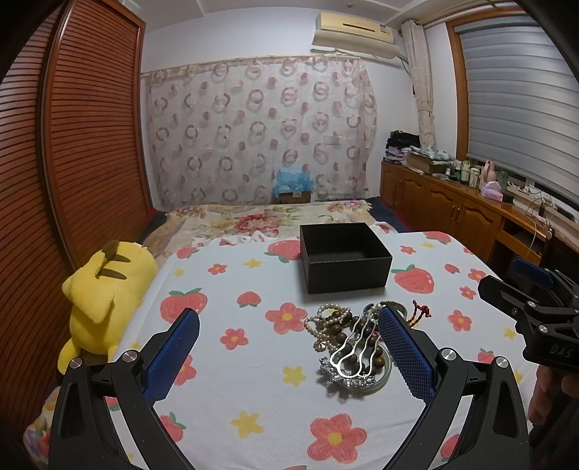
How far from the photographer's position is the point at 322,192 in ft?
7.35

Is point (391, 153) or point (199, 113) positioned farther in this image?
point (391, 153)

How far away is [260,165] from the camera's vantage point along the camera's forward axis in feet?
6.79

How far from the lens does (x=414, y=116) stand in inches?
74.03

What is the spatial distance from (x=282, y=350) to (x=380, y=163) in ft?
7.92

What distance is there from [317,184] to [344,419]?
2.21 metres

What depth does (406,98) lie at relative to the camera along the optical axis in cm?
179.4

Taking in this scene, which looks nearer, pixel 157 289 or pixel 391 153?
pixel 157 289

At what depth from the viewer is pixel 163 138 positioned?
1759 millimetres

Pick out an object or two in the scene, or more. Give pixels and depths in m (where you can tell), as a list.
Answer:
- yellow plush toy [105,293]: 0.407 m
- silver wavy hair clip [356,344]: 0.232 m
- slatted wardrobe [83,145]
- floral blanket [261,221]: 1.312 m

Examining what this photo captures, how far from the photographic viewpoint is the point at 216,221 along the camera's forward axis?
4.251 feet

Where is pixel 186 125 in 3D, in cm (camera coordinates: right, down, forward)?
(-99.4, -116.2, 175.1)

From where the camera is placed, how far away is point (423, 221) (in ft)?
5.37

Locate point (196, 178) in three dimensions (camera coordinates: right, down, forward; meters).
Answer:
(-0.926, -0.677, 2.018)

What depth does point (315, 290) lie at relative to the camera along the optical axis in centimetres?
32.3

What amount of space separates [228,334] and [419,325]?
0.26 m

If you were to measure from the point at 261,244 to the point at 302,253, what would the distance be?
0.417ft

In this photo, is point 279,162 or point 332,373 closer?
point 332,373
